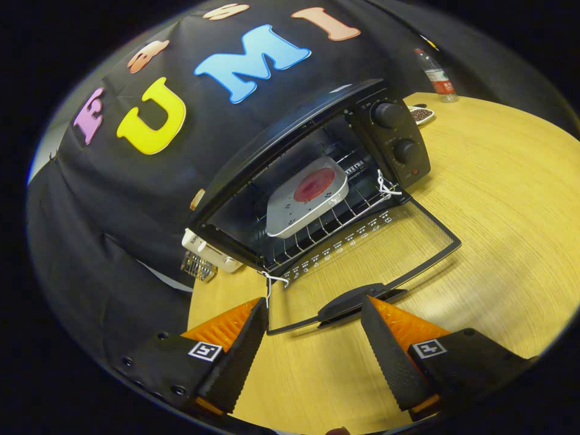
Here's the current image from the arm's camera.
1. Tell me the distance between pixel (379,180) and the door handle at (357,302). Measure in m. Use a full sentence.
The estimated distance from the door handle at (357,302) to pixel (379,180) is 0.171 m.
2. Along the viewing direction, how far away is the door handle at (357,302) in m? Use a full sentence.
Along the camera's viewing axis, the door handle at (357,302) is 0.156 m out.
3. Determine whether pixel (379,180) is positioned at a distance of less than 0.13 m from the camera. (yes/no)
no
4. How far back from the lens is pixel (394,171) in m? Use a full sentence.
The distance between the lens and pixel (394,171) is 0.220 m.
5. ok so pixel (277,252) and pixel (195,217), which one is further away from the camera in this shot
Use a full sentence.
Comparing how far pixel (277,252) and pixel (195,217) are from the camera, the farther is pixel (277,252).
6. What depth does the camera see pixel (401,215) at in m? Use a full sentence.
The range from the camera to pixel (401,215) is 0.235 m.
7. How far is pixel (424,185) from where the picture was taken in m? Use a full sentence.
The z-distance from the camera to pixel (424,185) is 0.240 m.
8. depth of pixel (356,280)
Measure in m. Use a full sentence.
The depth of pixel (356,280) is 0.214 m.
